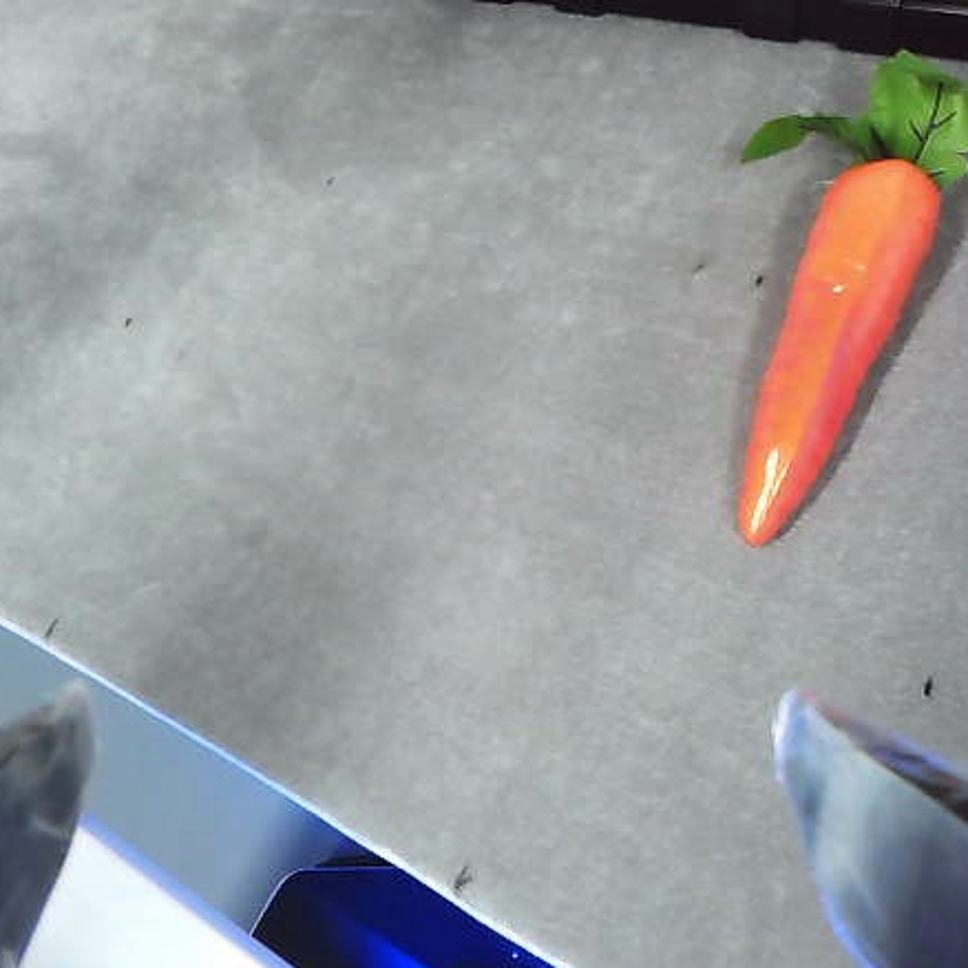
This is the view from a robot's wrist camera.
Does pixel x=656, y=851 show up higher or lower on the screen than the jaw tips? lower
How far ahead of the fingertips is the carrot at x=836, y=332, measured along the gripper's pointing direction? 22.1 centimetres
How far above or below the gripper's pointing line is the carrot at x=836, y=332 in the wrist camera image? 1.2 centimetres up
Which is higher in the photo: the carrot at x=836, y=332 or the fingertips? the carrot at x=836, y=332
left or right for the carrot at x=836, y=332 right
